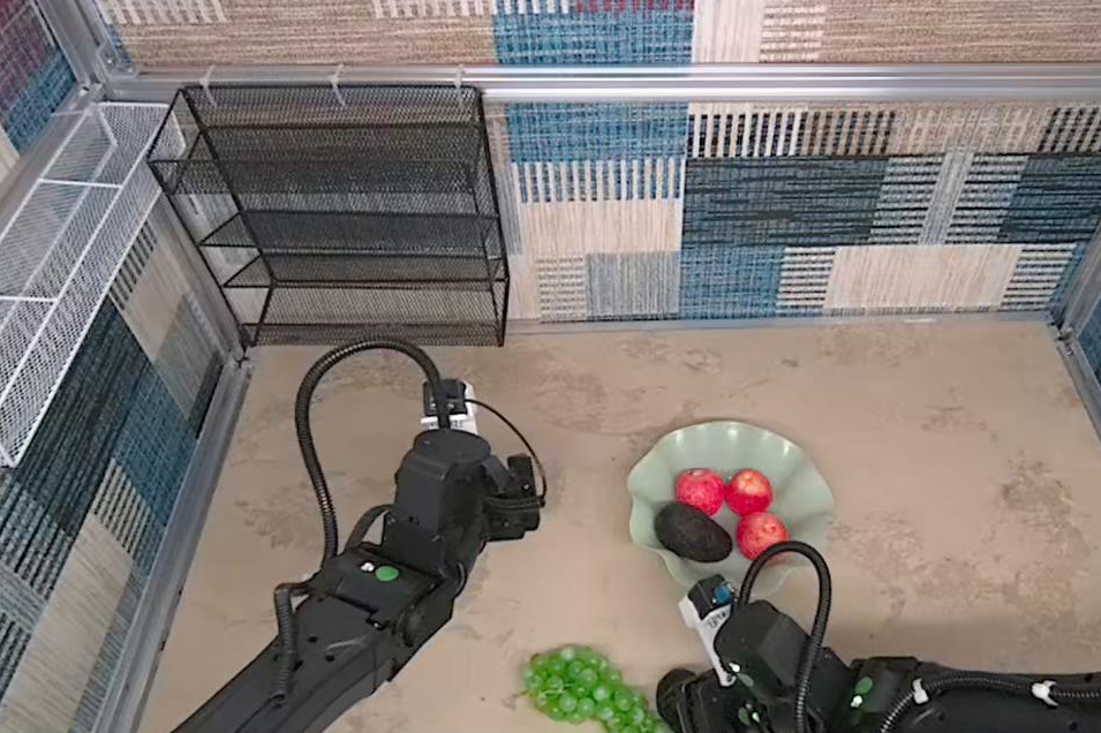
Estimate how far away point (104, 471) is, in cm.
96.4
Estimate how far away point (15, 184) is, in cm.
82.0
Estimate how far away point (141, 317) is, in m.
1.052
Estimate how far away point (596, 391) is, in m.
1.161
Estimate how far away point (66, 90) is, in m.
0.919
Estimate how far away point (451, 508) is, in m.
0.637
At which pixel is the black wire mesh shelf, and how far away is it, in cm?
(322, 216), 112.1 cm
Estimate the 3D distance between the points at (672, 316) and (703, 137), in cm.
28.9
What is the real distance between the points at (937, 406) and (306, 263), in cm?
86.5
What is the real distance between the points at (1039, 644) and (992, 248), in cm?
54.0
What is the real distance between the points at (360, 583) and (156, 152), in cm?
55.2
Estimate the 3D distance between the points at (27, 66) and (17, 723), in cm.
63.2
